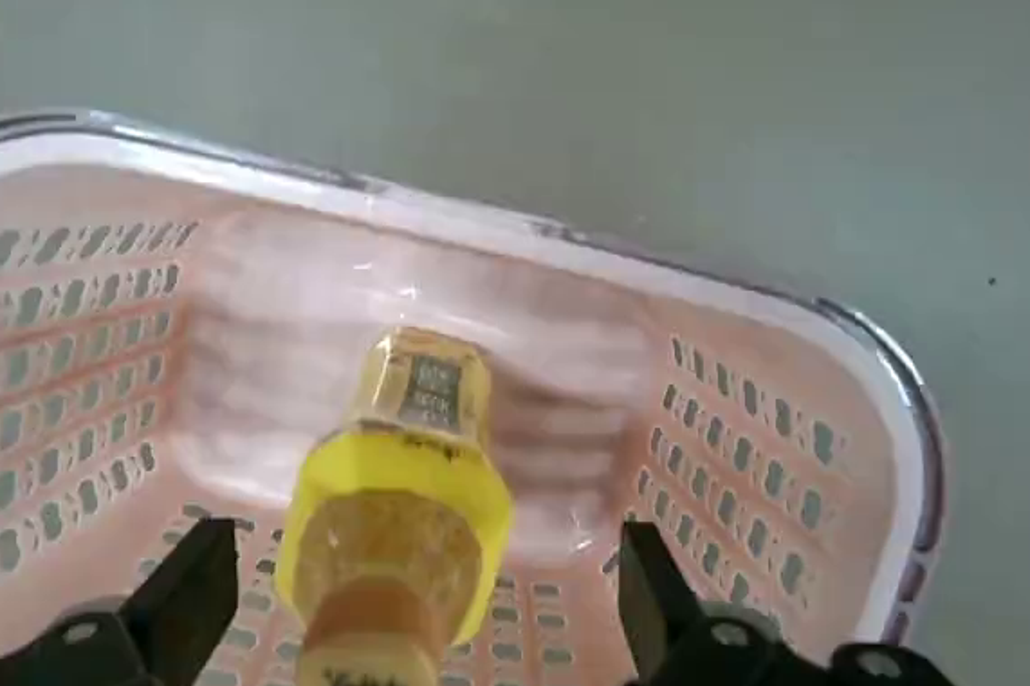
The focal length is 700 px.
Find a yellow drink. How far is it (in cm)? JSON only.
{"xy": [394, 524], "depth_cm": 17.1}
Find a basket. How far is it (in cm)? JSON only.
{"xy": [790, 389], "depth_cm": 22.1}
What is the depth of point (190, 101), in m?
0.336
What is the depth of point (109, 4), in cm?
32.8
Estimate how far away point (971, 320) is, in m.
0.361
